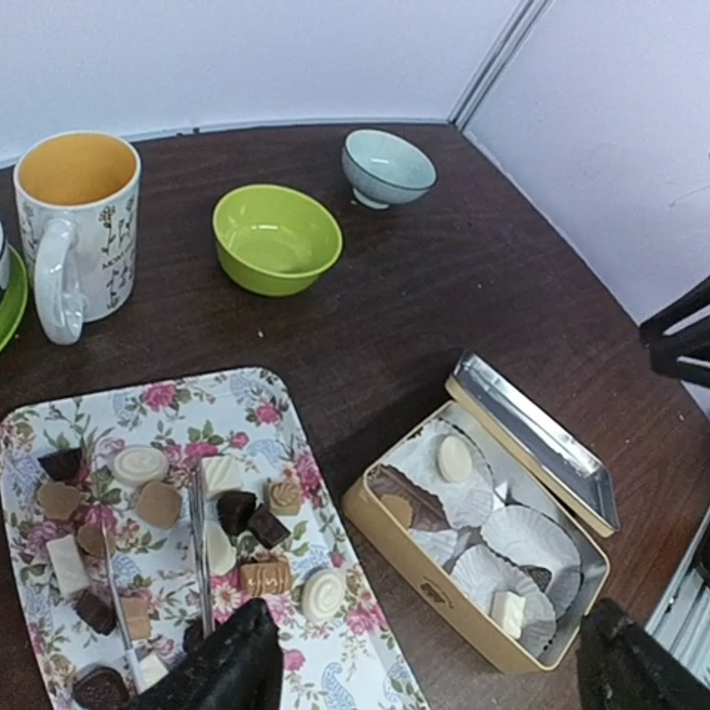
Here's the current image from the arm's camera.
[request] how much do we shift the wrist sideways to center the fingers on the floral tray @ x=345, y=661
Answer in m.
[reply] left: 0.054
[request] remaining end effector advance to the mug @ x=79, y=178 in m?
[reply] 0.248
[request] Right or left: which way to slide the gripper toward the green bowl @ x=280, y=240?
[reply] left
[request] Along the tool's pointing axis, how far past the tip is the floral tray in m?
[reply] 0.114
